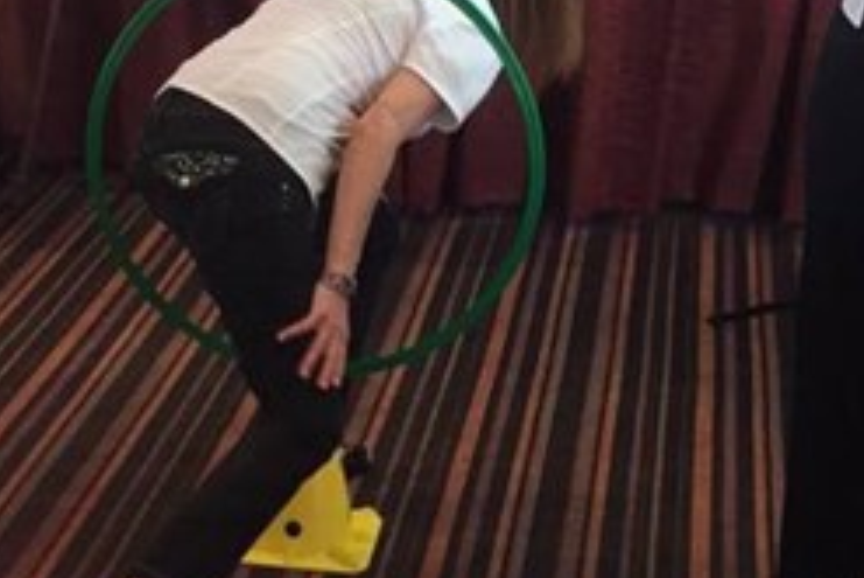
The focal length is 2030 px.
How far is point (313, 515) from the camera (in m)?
2.838
